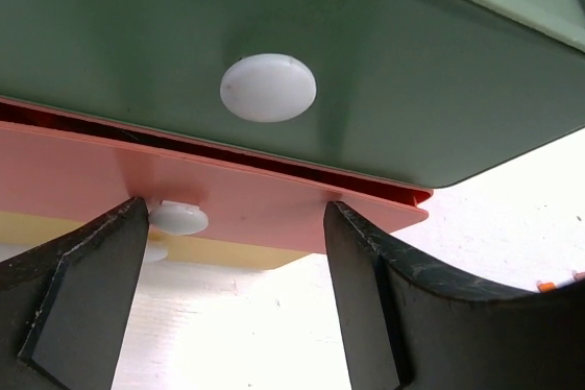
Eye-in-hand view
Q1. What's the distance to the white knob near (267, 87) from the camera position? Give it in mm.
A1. 88mm

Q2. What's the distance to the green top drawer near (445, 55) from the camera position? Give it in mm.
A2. 87mm

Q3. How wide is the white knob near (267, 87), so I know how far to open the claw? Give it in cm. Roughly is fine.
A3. 2cm

